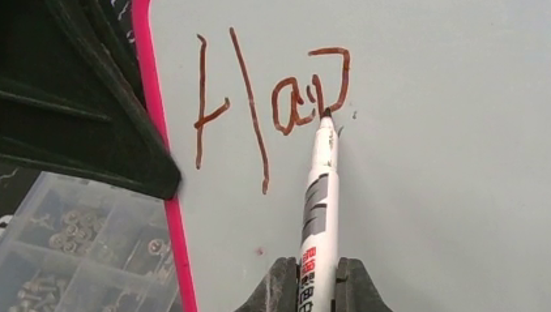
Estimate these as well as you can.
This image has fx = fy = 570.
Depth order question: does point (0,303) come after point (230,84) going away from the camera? yes
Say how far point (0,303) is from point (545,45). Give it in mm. Around 347 mm, point to point.
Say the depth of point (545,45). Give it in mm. Its depth is about 168 mm.
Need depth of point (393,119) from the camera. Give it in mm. Depth: 189 mm.
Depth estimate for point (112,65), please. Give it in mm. Roughly 204 mm.
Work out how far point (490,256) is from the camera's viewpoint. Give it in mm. Around 193 mm.
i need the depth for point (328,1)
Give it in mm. Point (328,1) sits about 185 mm away.
